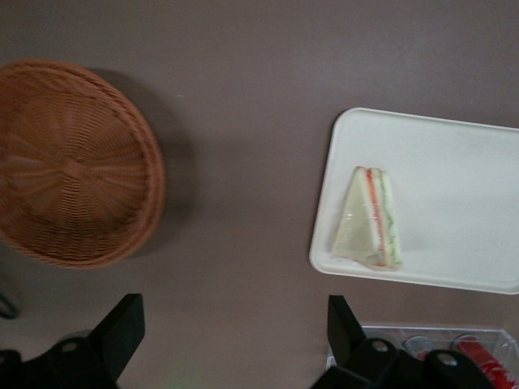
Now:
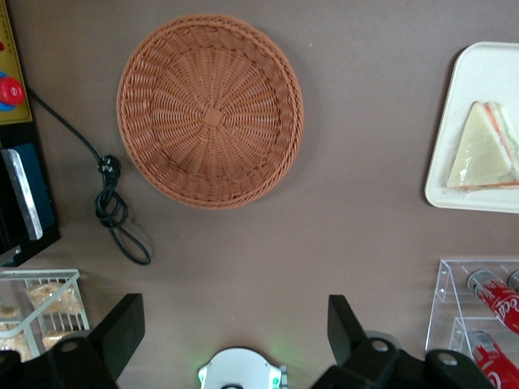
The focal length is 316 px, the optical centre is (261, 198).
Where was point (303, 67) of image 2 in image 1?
[173, 120]
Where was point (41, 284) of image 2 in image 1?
out of view
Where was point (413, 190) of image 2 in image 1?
[299, 253]
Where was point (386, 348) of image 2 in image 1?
on the gripper
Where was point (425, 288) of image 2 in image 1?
[317, 352]
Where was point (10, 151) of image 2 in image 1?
out of view
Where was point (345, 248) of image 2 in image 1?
[231, 309]
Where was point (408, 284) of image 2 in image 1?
[299, 348]
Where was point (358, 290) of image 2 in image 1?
[248, 353]
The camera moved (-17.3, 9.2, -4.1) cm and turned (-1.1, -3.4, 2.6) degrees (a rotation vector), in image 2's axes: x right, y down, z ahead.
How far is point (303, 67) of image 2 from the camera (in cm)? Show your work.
Same point in image 1: (173, 120)
Lens distortion: small
With the camera's turn undone = (173, 120) rotated by (1.1, 3.4, -2.6) degrees = (189, 118)
Parallax in x = 189 - 303 = -114 px
Pixels from centre = 189 - 261 = -72 px
Depth = (focal length * move right - pixels from centre * move ahead) / parallax = (316 * (-17.3) - (-72) * (-4.1)) / (-114) = (-5466.8 - 295.2) / (-114) = -5762 / (-114) = 50.5 cm
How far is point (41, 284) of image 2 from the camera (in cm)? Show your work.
Same point in image 1: out of view, so can't triangulate
Depth ~ 64.8 cm
